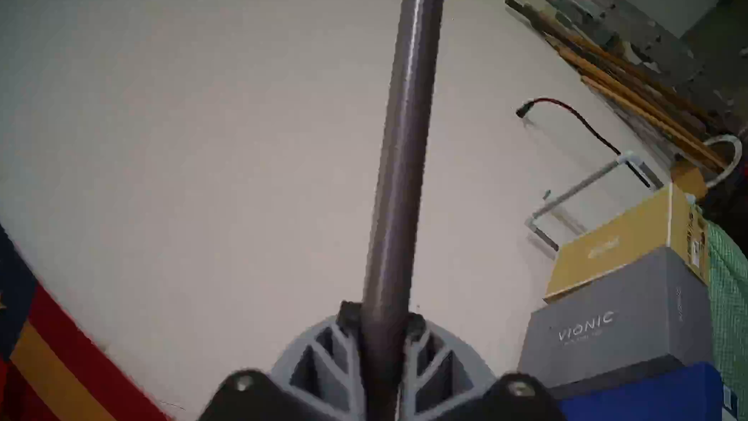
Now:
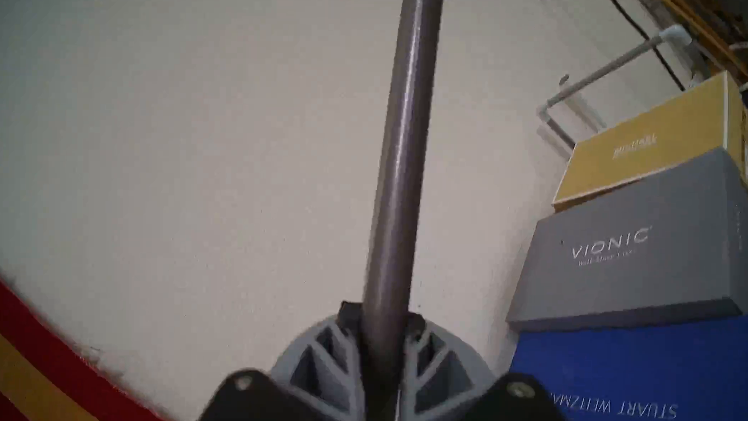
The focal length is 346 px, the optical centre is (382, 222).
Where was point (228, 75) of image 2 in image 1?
[290, 196]
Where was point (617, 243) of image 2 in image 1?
[591, 325]
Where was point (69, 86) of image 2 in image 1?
[166, 195]
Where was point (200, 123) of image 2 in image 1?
[269, 232]
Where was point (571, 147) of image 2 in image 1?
[556, 250]
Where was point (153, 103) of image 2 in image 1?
[234, 215]
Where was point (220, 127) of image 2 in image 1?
[284, 235]
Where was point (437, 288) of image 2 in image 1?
hidden
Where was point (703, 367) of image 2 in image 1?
[660, 408]
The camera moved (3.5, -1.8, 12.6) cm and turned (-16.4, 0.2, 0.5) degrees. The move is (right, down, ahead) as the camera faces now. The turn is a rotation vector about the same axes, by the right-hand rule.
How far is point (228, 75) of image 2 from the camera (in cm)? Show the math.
Same point in image 1: (290, 196)
Lens distortion: too large to triangulate
Depth by eye ≈ 41.3 cm
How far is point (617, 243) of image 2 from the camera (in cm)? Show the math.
Same point in image 1: (591, 325)
Lens distortion: too large to triangulate
Depth by eye ≈ 37.1 cm
